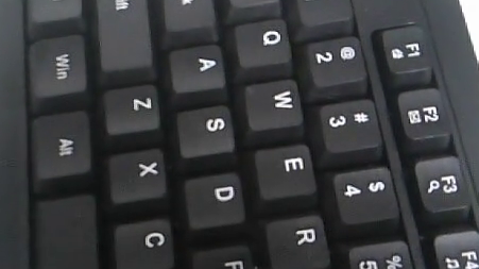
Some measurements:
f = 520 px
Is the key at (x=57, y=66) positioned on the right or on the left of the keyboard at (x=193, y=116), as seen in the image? Left
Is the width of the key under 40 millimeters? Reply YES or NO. YES
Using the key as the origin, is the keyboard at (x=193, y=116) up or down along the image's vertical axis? Down
